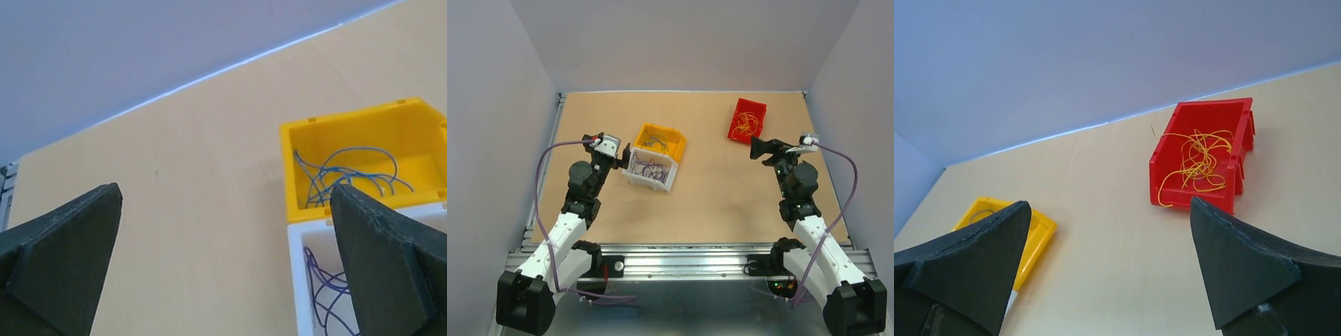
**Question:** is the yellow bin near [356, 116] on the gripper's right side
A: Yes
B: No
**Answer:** A

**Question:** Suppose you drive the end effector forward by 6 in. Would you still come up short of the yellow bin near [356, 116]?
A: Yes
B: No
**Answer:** A

